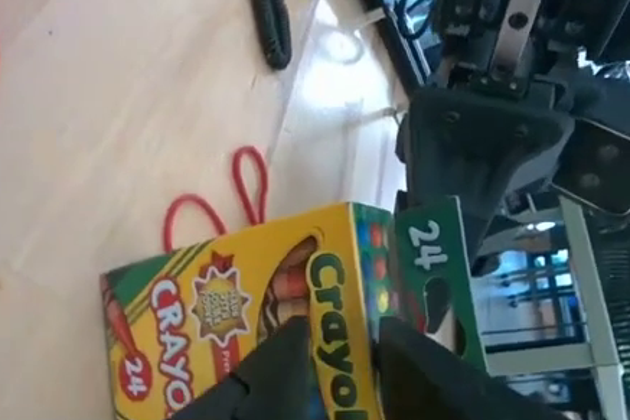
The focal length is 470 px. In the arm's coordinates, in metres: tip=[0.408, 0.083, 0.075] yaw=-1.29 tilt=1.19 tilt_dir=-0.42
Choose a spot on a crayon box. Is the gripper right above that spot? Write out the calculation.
Crayon box: pixel (196, 302)
Going straight down, the gripper lands at: (224, 352)
Error right in the image ~ -0.007 m
Error up in the image ~ 0.013 m
Image right, in the arm's axes = (cos(yaw), sin(yaw)) = (cos(-1.29), sin(-1.29)) = (0.277, -0.961)
Image up, in the arm's axes = (-sin(yaw), cos(yaw)) = (0.961, 0.277)
Move = error right * image right + error up * image up = -0.007 * (0.277, -0.961) + 0.013 * (0.961, 0.277) = (0.011, 0.010) m
Target = tip + move = (0.408, 0.083) + (0.011, 0.010) = (0.419, 0.093) m
Distance to move = sqrt(0.011**2 + 0.010**2) = 0.015 m
Lined up (within 0.02 m)? 0.015 < 0.02, so yes
